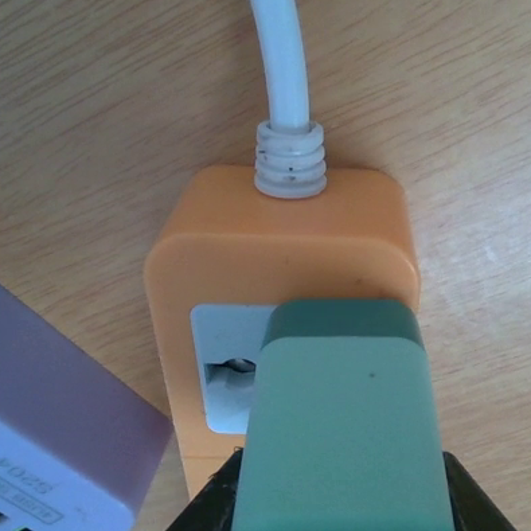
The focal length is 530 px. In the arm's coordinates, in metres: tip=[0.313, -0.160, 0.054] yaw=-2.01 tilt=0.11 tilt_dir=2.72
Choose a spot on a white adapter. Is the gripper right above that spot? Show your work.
White adapter: pixel (39, 452)
Going straight down, the gripper lands at: (346, 328)
Gap right in the picture ~ -0.070 m
Gap up in the picture ~ -0.016 m
Picture right, in the arm's axes = (cos(yaw), sin(yaw)) = (cos(-2.01), sin(-2.01)) = (-0.425, -0.905)
Picture up, in the arm's axes = (-sin(yaw), cos(yaw)) = (0.905, -0.425)
Move = gap right * picture right + gap up * picture up = -0.070 * (-0.425, -0.905) + (-0.016) * (0.905, -0.425) = (0.015, 0.070) m
New position = tip + move = (0.313, -0.160) + (0.015, 0.070) = (0.328, -0.090) m
Length of the move = sqrt(0.015**2 + 0.070**2) = 0.072 m
Lined up (within 0.02 m)? 0.072 >= 0.02, so no
